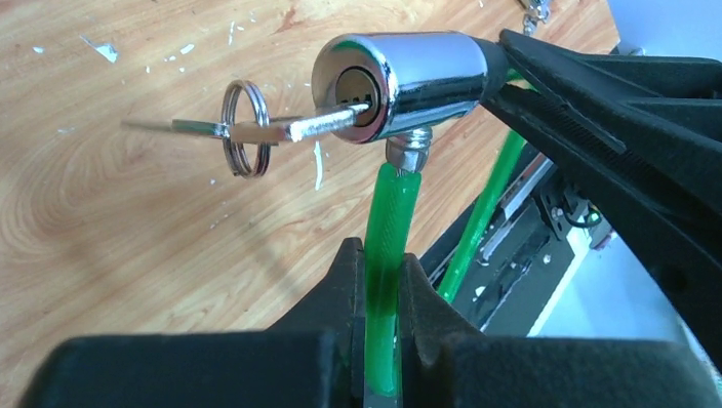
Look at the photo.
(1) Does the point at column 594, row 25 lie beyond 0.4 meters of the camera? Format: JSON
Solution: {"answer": true}
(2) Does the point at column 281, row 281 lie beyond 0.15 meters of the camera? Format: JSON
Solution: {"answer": true}
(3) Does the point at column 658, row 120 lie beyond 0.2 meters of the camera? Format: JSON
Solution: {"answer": false}
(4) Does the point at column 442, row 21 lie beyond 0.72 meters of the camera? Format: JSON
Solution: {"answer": false}
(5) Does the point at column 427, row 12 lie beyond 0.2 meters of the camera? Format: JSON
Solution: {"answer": true}
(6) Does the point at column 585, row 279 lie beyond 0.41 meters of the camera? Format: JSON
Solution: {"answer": true}
